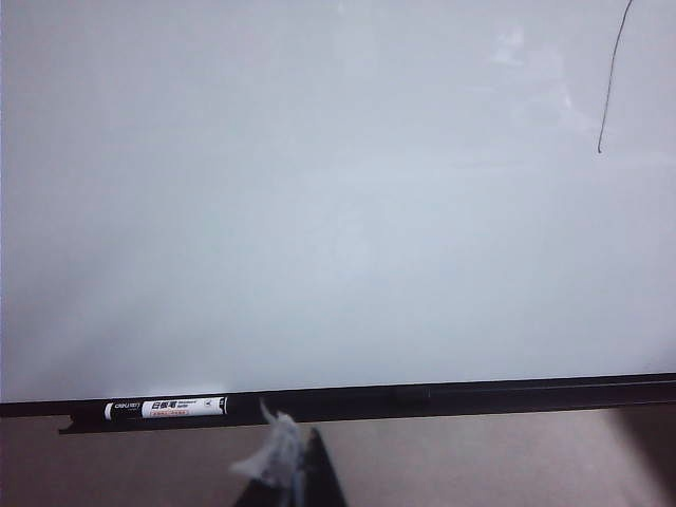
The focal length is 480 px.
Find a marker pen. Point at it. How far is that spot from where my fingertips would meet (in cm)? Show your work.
Where the fingertips would meet: pixel (300, 447), depth ~ 9.5 cm
Marker pen: pixel (180, 407), depth ~ 44.3 cm
Ahead = object depth - fingertip depth = 44.3 - 9.5 = 34.8 cm
Right of the fingertips ~ -14.4 cm
Down from the fingertips ~ 10.2 cm
Straight-line distance = sqrt(ahead**2 + right**2 + down**2) = sqrt(34.8**2 + (-14.4)**2 + 10.2**2) = 39.0 cm
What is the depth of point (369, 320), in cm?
42.8
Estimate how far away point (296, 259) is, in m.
0.40
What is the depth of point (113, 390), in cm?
45.1
